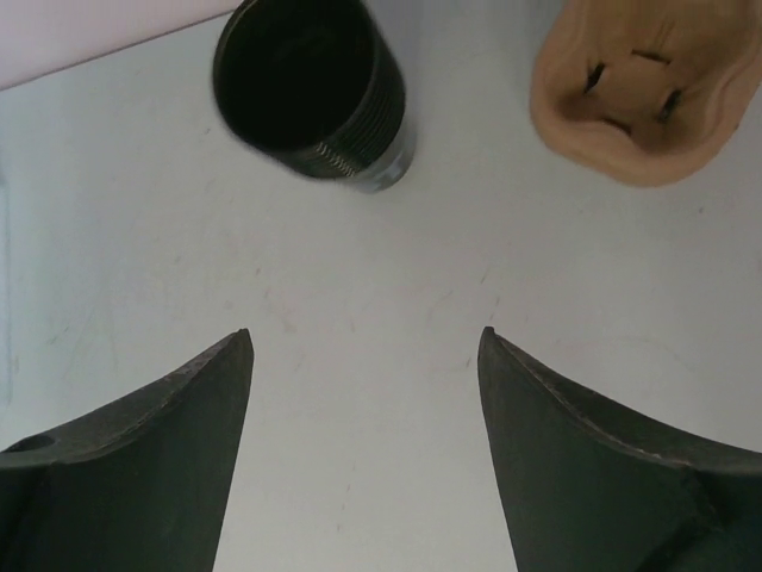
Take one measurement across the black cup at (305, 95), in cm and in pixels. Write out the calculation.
True size ≈ 9.5 cm
Edge pixels: (216, 95), (405, 95)
Size in pixels = 405 − 216 = 189 px
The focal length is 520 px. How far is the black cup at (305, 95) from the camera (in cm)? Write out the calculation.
Distance = focal length × true size / size in pixels = 520 × 9.5 / 189 = 26.1 cm
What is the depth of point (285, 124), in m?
0.27
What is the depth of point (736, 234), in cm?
31.4
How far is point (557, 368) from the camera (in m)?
0.34
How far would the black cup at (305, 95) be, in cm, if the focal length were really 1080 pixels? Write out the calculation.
Distance = focal length × true size / size in pixels = 1080 × 9.5 / 189 = 54.3 cm
